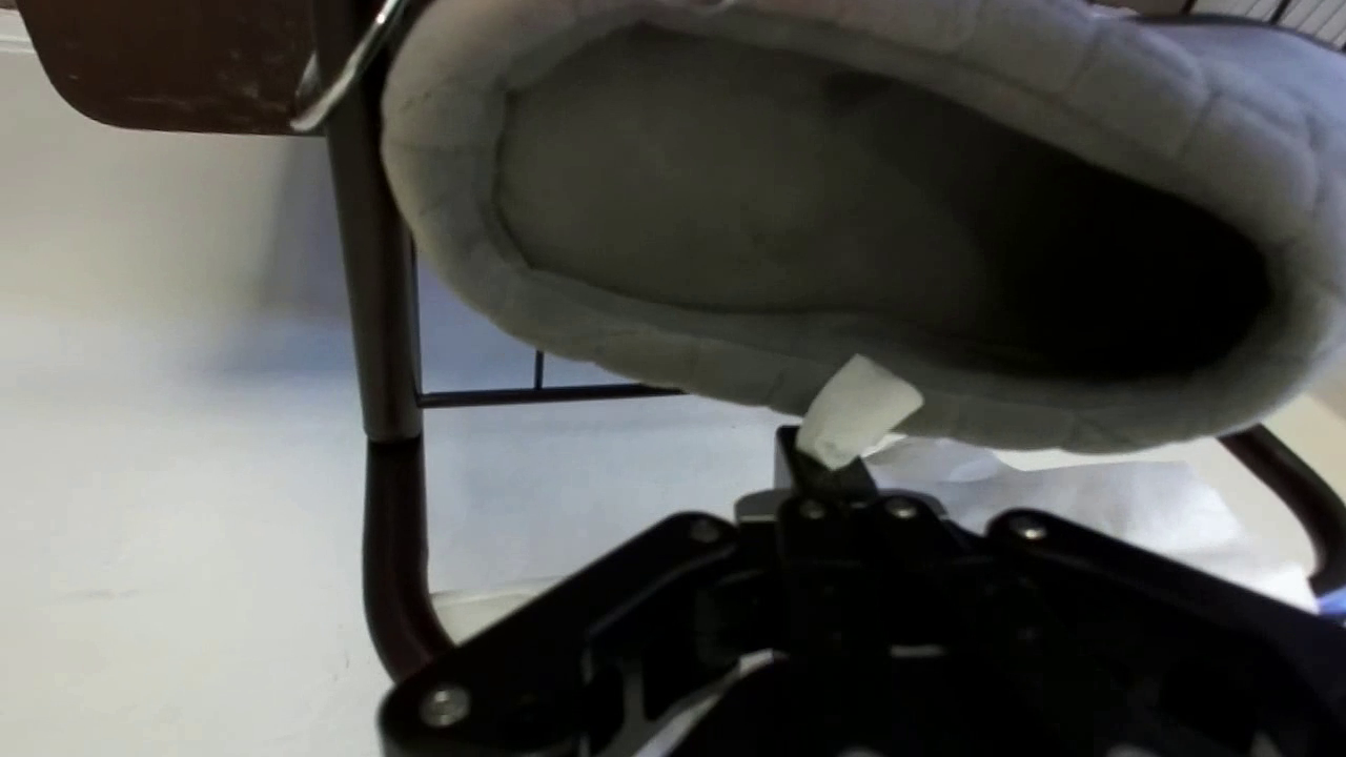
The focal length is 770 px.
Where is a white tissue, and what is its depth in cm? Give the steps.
Location: (856, 411)
Opposite edges: (811, 456), (893, 374)
Span in the image = sqrt((893 - 811)**2 + (456 - 374)**2) = 116 px
Real span ~ 2.4 cm
Depth = focal length * real span / span in the image = 770 * 2.4 / 116 = 15.9 cm
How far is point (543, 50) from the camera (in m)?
0.112
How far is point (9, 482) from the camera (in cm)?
50.4
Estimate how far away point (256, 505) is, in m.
0.526
